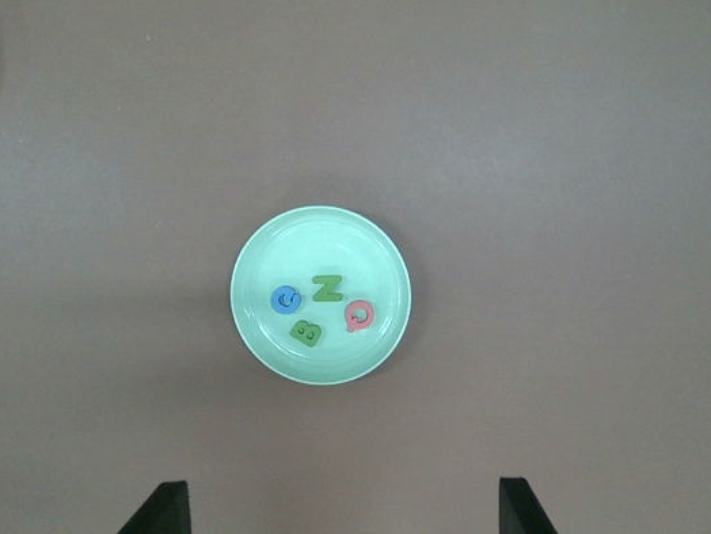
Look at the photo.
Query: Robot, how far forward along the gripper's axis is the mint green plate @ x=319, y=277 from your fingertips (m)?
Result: about 0.436 m
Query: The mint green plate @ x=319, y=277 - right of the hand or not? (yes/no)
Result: no
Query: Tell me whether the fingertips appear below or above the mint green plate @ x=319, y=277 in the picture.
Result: below
